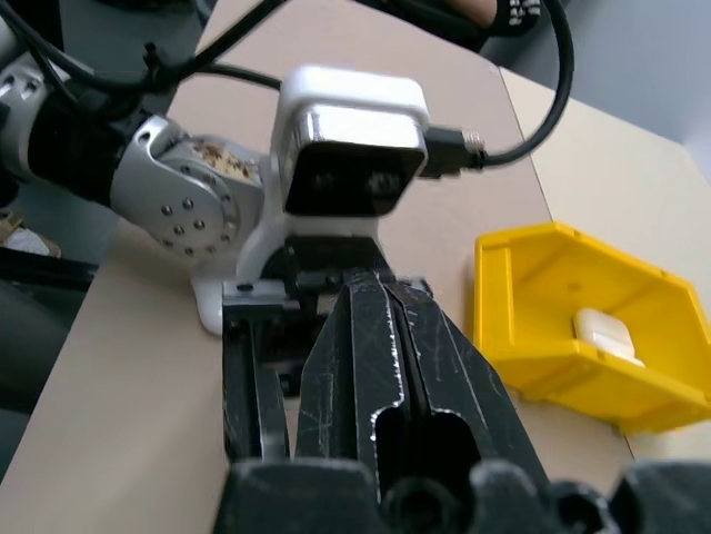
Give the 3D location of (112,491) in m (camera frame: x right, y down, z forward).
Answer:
(-0.114, 0.110, 0.210)

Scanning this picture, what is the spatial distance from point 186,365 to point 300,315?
0.139 m

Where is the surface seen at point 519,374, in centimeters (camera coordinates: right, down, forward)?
(11.5, 7.4, 29.2)

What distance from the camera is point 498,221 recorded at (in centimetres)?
43.2

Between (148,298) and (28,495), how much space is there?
112 mm

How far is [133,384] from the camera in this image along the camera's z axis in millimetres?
239

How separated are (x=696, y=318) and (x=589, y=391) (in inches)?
4.46

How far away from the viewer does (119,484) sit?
212 mm

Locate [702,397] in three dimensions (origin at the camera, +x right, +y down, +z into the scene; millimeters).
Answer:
(233, 88, 284)

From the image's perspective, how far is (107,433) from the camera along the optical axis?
0.728 ft

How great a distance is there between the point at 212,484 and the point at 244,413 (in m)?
0.124

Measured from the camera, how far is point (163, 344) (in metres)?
0.256

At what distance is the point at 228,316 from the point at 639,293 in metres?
0.354

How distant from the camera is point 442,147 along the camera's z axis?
0.162 meters

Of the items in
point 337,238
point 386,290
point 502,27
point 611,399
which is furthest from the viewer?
point 502,27

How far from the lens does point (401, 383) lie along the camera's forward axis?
0.201 ft

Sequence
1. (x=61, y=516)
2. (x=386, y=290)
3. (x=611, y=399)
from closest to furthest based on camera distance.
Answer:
1. (x=386, y=290)
2. (x=61, y=516)
3. (x=611, y=399)

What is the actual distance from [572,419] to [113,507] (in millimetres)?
307

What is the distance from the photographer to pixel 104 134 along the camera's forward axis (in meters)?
0.211

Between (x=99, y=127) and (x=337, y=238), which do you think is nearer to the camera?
(x=337, y=238)

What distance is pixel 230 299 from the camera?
14.0 centimetres

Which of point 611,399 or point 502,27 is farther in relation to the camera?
point 502,27

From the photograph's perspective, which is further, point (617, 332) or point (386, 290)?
point (617, 332)
